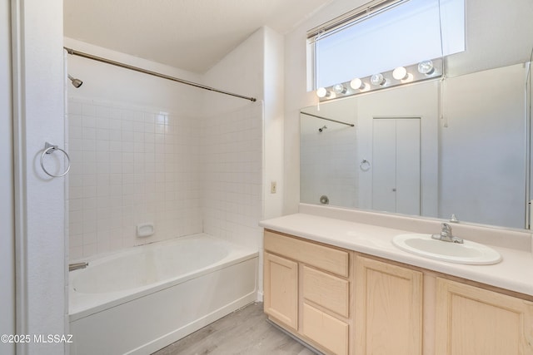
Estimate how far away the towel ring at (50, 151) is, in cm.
104.5
